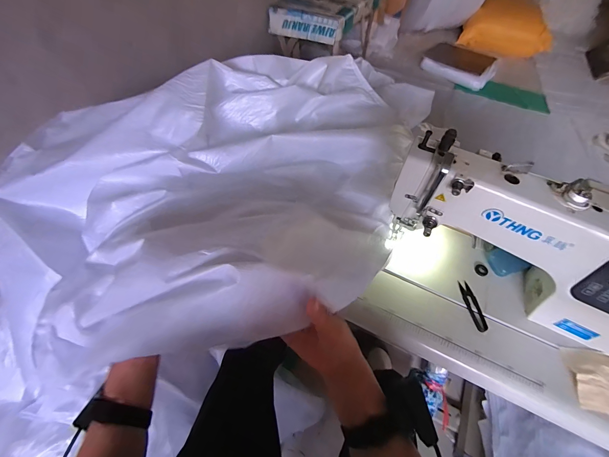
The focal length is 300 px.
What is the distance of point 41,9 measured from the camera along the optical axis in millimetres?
918

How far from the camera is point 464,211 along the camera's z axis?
477 millimetres

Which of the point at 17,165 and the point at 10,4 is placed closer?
the point at 17,165

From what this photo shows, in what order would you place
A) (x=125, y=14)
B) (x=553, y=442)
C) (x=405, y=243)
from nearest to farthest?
(x=405, y=243) < (x=553, y=442) < (x=125, y=14)

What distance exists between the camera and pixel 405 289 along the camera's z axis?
56.3 centimetres

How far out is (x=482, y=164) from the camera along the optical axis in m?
0.461

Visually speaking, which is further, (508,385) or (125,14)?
(125,14)

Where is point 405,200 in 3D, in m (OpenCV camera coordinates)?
(0.173, -0.049, 0.517)

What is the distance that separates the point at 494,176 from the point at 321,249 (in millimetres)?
282

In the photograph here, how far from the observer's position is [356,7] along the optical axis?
7.108ft

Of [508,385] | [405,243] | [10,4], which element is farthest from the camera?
[10,4]

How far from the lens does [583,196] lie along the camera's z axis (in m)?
0.420

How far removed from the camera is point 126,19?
1.279 meters

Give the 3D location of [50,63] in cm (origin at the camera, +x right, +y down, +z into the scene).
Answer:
(-87.1, -56.4, 103.5)

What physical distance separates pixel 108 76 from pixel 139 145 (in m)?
0.947

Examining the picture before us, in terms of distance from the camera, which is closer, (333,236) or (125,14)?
(333,236)

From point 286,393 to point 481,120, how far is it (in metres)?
2.438

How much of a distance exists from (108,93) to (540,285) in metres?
1.691

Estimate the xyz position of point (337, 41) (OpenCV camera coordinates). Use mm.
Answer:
(217, -1213, 1963)

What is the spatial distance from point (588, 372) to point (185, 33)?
1992 millimetres

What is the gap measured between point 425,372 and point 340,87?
2.582ft

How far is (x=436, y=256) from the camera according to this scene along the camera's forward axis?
0.635 m

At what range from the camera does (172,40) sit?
1538 millimetres
